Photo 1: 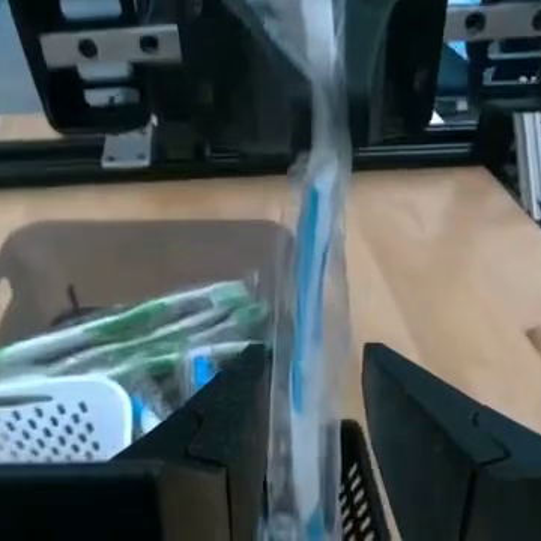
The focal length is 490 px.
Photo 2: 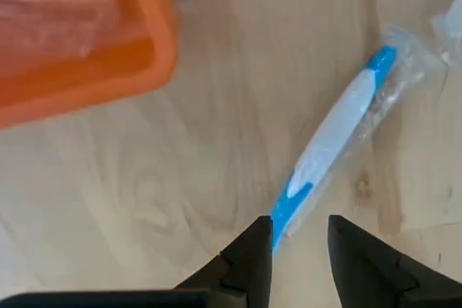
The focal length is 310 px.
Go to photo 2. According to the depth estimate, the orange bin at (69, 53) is 11.5 cm from the camera.
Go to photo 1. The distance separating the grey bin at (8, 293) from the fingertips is 27.8 cm.
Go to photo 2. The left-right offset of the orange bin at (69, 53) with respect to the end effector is 8.7 cm to the left.
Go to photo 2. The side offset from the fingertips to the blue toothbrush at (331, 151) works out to 1.6 cm to the right.
